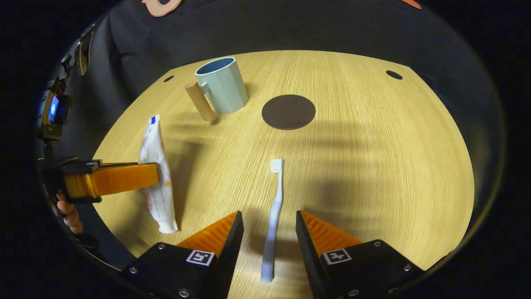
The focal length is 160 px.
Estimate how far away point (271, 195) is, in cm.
17.3
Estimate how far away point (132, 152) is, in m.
0.27
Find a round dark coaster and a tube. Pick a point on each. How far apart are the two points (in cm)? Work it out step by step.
Round dark coaster: pixel (288, 111), depth ≈ 24.7 cm
Tube: pixel (160, 200), depth ≈ 14.6 cm
Offset in the image plane ≈ 21.3 cm
Depth offset = 24.7 − 14.6 = 10.1 cm
Total distance = √(offset in the image plane² + depth offset²) = √(21.3² + 10.1²) = 23.6 cm
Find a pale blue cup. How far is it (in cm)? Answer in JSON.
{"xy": [222, 85], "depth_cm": 22.6}
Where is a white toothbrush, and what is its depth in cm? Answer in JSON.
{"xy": [274, 210], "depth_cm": 15.8}
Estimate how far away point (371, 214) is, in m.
0.13
